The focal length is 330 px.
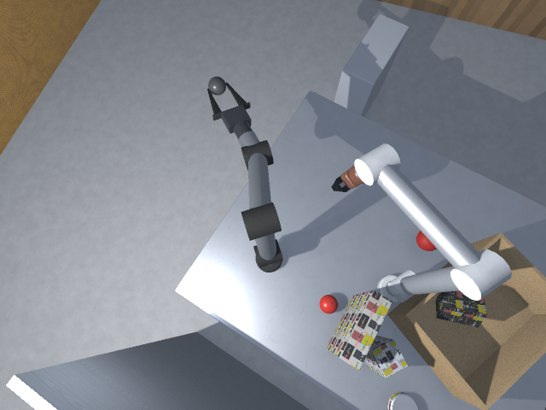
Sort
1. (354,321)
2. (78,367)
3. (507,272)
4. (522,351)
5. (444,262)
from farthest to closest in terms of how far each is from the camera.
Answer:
(444,262)
(522,351)
(354,321)
(78,367)
(507,272)

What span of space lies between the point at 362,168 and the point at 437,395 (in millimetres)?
797

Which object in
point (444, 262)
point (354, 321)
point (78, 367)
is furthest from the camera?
point (444, 262)

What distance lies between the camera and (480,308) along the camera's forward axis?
0.972 m

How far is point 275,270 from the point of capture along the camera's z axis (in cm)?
113.1

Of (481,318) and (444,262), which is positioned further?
(444,262)

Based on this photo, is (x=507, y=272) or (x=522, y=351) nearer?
(x=507, y=272)

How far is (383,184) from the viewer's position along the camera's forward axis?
0.721 m

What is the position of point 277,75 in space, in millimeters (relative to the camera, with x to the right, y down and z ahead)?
(35, -975, 2489)

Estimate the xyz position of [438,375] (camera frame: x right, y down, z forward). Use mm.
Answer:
(517, 533, 1033)

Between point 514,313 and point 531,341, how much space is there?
135 millimetres

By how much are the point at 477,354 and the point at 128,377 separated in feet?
3.457

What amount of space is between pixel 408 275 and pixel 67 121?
2.495 m

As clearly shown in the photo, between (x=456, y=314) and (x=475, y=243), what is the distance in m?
0.276

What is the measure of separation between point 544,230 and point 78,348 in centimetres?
235.5

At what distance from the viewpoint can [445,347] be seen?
3.506 ft

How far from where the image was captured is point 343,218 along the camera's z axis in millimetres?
1211

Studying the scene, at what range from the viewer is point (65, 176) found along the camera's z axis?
226.0 centimetres

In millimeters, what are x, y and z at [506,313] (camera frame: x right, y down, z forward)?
(775, 362, 1097)

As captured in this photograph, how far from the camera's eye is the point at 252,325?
1.102 m

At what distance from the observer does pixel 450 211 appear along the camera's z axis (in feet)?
3.977

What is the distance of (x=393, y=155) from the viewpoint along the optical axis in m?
0.721
